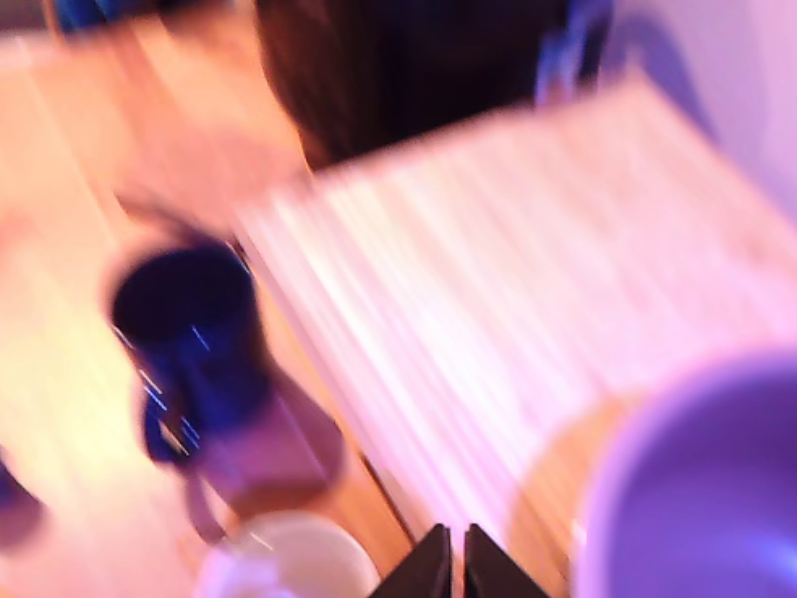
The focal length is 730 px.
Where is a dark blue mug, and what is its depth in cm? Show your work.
Location: (183, 315)
Edge pixels: (168, 250), (218, 433)
Size in the image = √((218 − 168)² + (433 − 250)²) = 190 px
True size ≈ 11.9 cm
Depth = focal length × true size / size in the image = 730 × 11.9 / 190 = 45.7 cm
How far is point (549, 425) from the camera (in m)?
0.354
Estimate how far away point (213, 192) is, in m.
0.584
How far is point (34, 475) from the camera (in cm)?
46.2
